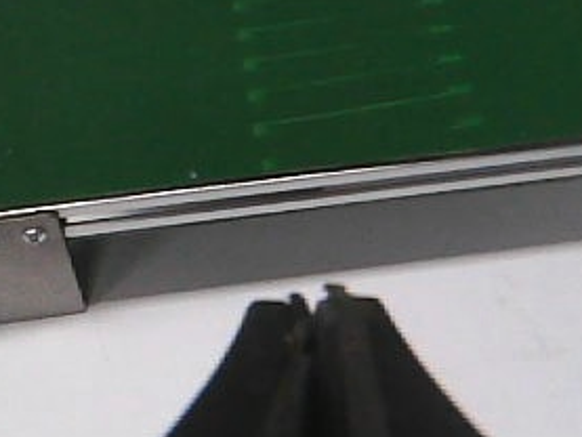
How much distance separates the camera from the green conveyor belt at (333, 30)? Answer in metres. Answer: It's roughly 0.383 metres from the lens.
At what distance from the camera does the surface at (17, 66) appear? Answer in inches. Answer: 14.7 inches, roughly.
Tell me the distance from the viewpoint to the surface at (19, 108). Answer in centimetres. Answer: 36.3 centimetres, roughly.
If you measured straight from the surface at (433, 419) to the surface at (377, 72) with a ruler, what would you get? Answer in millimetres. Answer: My estimate is 295 millimetres.
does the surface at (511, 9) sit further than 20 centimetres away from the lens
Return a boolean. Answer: true
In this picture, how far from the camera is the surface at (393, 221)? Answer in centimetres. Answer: 42.3 centimetres or so.
